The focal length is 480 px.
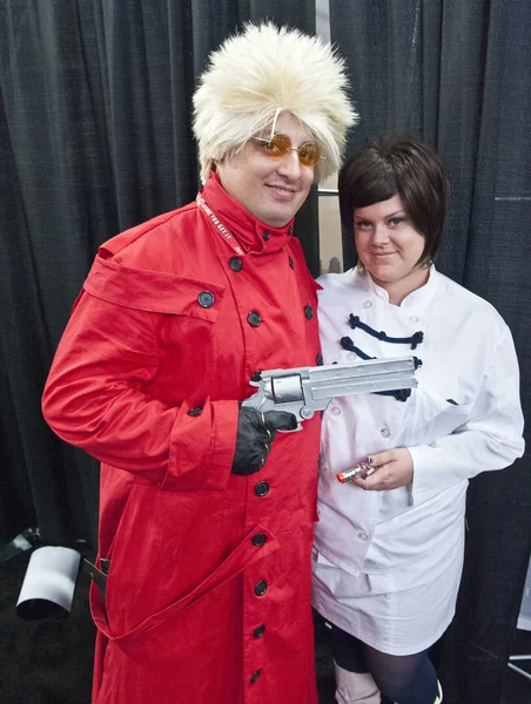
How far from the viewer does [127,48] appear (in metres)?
1.45

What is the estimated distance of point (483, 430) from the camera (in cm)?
104

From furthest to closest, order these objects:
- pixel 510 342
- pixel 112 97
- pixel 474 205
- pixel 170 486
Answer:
pixel 112 97 → pixel 474 205 → pixel 510 342 → pixel 170 486

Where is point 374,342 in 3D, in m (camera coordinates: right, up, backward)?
(0.24, 0.02, -1.04)

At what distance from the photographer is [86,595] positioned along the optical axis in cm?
193

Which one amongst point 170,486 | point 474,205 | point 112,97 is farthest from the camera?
point 112,97

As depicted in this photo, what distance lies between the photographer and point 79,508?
6.95 ft

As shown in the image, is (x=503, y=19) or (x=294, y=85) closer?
(x=294, y=85)

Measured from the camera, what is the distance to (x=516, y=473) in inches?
53.7

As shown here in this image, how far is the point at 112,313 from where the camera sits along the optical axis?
0.85 metres

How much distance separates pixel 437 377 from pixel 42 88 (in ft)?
5.16

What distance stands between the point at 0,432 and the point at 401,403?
184 cm

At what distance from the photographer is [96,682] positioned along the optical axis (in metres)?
1.17

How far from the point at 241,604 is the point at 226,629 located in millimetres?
66

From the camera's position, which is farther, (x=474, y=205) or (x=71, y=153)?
(x=71, y=153)

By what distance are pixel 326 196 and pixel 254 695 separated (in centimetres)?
133

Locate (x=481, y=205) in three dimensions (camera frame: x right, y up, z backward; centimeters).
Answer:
(55, 37, -122)

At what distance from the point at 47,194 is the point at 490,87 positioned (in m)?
1.45

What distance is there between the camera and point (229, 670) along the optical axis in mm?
1071

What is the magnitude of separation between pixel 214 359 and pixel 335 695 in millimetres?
1180

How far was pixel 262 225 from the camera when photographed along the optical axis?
0.93 metres

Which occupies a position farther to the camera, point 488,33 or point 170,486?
point 488,33

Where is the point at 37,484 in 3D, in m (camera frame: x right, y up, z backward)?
(-0.97, -0.56, -2.04)
